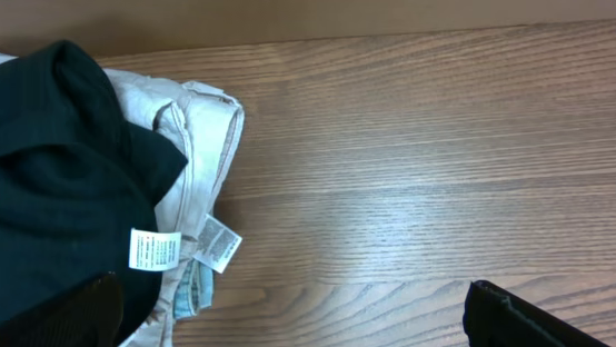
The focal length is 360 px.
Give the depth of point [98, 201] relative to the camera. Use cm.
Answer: 22.5 cm
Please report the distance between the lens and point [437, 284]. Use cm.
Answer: 34.4 cm
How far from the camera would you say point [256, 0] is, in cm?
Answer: 29.8 cm
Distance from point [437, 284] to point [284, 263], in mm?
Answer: 146 mm
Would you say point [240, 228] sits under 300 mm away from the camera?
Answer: no
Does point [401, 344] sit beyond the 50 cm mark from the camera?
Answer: no
